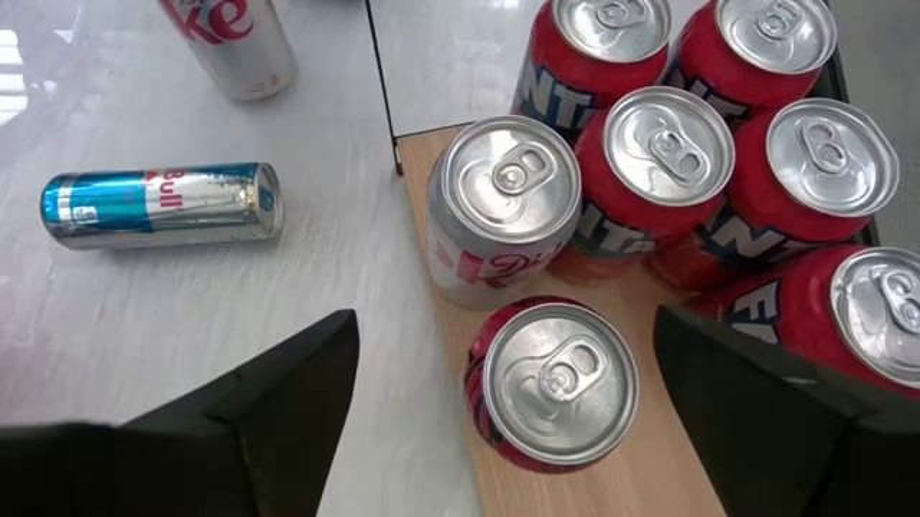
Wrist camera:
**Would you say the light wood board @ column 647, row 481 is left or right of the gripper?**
Right, judging by the image.

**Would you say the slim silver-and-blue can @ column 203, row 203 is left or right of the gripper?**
Left, judging by the image.

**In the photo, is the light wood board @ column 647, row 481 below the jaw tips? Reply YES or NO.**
YES.

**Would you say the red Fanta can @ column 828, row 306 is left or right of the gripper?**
Right, judging by the image.

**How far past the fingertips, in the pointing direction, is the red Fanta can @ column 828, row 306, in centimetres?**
Approximately 6.1 cm.

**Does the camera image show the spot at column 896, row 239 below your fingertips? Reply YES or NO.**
NO.

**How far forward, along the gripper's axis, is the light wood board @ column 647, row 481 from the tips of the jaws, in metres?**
About 0.108 m, forward only.

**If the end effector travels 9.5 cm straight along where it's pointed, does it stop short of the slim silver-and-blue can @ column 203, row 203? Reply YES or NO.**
YES

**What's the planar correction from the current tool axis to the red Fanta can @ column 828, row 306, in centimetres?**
The gripper should go 13.0 cm right and 2.2 cm down.

